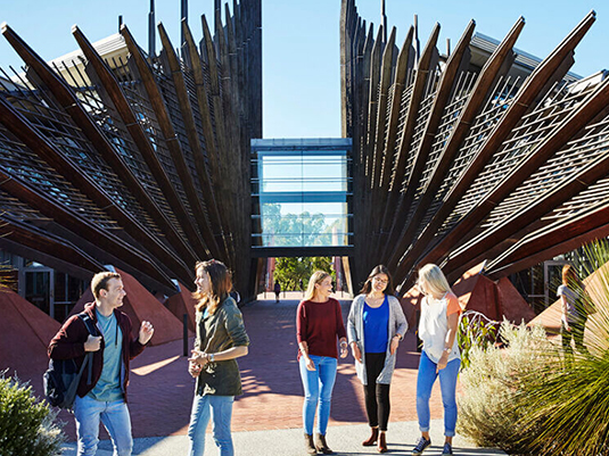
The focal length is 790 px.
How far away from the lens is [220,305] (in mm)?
5891

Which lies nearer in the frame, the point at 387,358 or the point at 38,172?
the point at 387,358

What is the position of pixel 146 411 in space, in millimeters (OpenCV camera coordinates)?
(-1966, 2291, 10179)

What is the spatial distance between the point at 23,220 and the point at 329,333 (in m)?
11.7

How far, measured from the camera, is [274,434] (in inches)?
321

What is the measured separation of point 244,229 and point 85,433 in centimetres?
3088

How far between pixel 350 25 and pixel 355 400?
28752mm

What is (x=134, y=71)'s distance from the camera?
24542 millimetres

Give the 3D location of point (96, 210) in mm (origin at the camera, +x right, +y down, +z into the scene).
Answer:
(-5257, -443, 20603)

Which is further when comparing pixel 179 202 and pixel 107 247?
pixel 179 202

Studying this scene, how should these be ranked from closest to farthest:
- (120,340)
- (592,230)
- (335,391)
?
(120,340)
(335,391)
(592,230)

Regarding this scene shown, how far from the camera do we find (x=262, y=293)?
207ft

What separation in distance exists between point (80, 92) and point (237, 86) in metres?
13.9

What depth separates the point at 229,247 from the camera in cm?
3205

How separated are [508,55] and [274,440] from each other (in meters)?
13.7

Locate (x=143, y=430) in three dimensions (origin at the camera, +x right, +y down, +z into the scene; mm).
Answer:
(-1747, 2220, 8928)

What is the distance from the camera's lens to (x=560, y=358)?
6610 millimetres

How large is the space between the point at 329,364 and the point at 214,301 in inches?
68.0

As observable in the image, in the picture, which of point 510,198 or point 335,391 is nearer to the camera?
point 335,391

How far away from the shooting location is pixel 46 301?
2699 cm

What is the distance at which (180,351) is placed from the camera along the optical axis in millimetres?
17157

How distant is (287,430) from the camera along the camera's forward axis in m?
8.41

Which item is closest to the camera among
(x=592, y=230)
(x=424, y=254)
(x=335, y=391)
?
(x=335, y=391)
